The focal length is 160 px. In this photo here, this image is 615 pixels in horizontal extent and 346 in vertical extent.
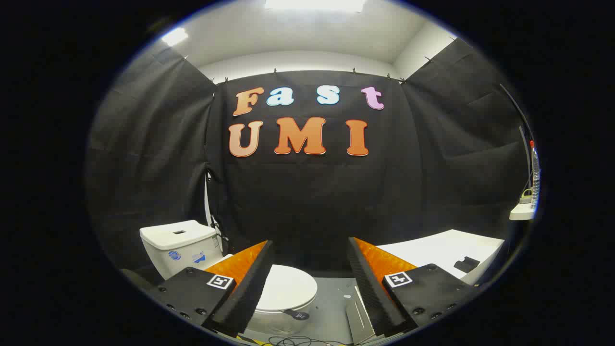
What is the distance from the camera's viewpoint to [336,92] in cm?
127.1

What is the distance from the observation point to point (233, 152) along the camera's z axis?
1314mm

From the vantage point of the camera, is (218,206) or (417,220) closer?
(417,220)

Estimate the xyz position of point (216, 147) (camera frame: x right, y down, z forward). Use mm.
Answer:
(-945, -365, 1334)

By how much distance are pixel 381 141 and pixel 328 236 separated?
3.436ft

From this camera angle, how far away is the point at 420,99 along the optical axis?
43.30 inches

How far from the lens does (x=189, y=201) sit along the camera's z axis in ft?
3.418

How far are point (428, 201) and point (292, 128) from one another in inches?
56.26

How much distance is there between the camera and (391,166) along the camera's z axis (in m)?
1.228

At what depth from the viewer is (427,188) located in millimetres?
1156

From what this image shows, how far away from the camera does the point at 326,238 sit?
4.191 feet

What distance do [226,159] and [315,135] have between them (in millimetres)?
871

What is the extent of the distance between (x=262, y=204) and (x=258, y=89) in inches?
52.81

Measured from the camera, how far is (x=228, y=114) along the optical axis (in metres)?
1.330

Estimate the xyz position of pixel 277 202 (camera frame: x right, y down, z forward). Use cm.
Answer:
(-28.8, 22.4, 129.2)

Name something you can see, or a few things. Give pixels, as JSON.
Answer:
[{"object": "white cistern", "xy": [178, 245]}, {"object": "floor", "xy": [331, 302]}, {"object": "white table", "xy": [442, 247]}, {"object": "toilet lid", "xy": [288, 288]}, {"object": "pale metal strip", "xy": [358, 317]}, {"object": "small white shelf", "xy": [521, 211]}]
